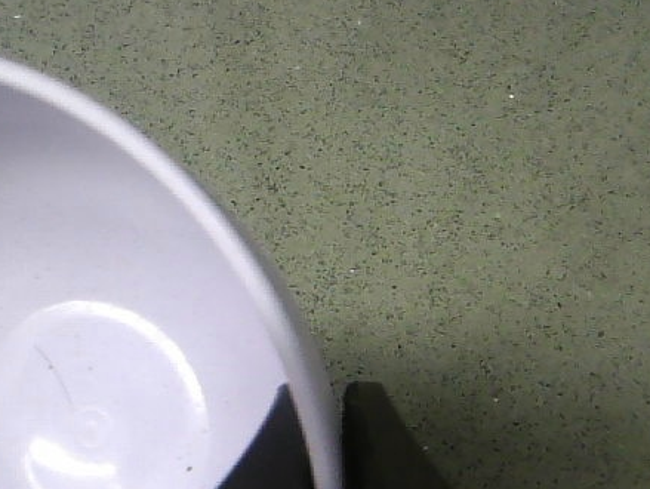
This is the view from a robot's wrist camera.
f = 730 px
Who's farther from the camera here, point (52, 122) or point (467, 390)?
point (467, 390)
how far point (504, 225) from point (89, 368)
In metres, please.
approximately 0.328 m
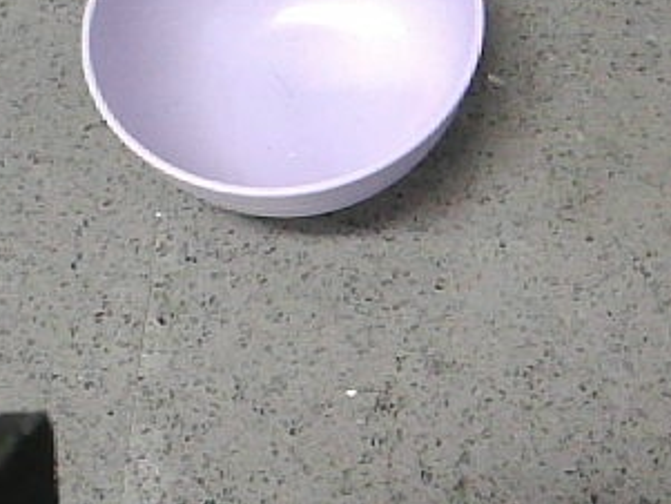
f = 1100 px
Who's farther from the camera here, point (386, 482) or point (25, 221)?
point (25, 221)
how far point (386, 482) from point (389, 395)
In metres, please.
approximately 0.029 m
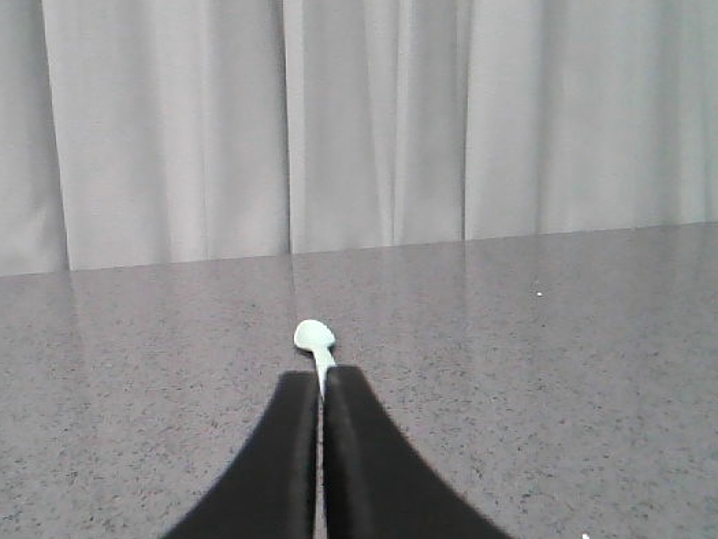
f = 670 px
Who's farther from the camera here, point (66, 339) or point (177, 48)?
point (177, 48)
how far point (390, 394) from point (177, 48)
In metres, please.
approximately 0.527 m
